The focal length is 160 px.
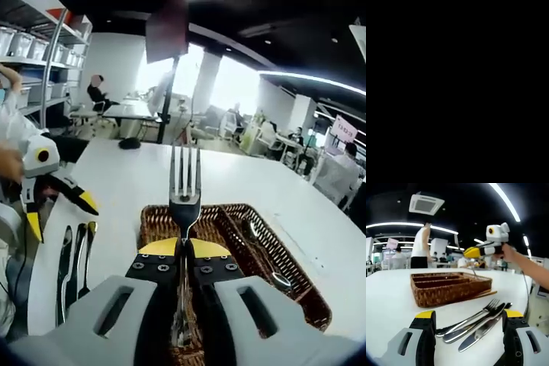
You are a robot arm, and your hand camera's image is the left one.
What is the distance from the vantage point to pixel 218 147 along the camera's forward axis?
3279 mm

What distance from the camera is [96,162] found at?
1.492 ft

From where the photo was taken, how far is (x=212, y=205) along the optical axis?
0.328m

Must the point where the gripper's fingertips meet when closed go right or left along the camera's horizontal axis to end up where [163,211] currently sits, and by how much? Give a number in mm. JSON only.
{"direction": "left", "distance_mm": 46}

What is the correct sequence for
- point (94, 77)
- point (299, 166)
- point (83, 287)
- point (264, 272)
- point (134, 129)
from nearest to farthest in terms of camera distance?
point (83, 287)
point (264, 272)
point (134, 129)
point (94, 77)
point (299, 166)

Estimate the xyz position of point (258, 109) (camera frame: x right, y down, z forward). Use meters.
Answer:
(2.438, -2.296, 4.404)

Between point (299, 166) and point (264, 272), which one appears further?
point (299, 166)

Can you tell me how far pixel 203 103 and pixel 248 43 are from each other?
2190 millimetres

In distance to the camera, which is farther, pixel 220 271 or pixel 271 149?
pixel 271 149

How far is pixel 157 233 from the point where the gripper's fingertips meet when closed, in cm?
17.9

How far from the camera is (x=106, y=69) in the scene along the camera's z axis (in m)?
3.119

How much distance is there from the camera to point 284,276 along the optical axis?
234 millimetres

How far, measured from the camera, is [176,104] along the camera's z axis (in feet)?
7.245

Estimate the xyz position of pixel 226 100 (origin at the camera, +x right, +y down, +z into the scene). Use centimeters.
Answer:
(128.1, -236.5, 409.2)

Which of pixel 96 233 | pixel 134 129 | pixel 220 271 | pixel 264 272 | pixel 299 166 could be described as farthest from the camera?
pixel 299 166

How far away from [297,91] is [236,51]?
2.762m

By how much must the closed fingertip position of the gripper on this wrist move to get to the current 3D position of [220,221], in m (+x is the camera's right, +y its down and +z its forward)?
(0.070, 0.039, 0.203)

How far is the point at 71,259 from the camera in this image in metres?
0.191

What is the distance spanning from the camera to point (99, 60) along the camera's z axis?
291.5cm

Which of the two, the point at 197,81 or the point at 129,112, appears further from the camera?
the point at 197,81

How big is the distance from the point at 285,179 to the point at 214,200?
21.43 inches

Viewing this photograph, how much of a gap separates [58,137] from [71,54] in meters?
2.011

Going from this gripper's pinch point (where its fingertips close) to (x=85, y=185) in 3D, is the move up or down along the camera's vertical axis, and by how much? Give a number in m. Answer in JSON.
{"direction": "up", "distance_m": 0.035}

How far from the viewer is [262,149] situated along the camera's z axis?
11.302ft

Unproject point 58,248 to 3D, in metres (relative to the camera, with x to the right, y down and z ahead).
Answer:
(-0.206, 0.117, 0.195)

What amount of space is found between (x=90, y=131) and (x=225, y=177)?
10.080 feet

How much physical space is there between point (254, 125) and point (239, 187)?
12.335 feet
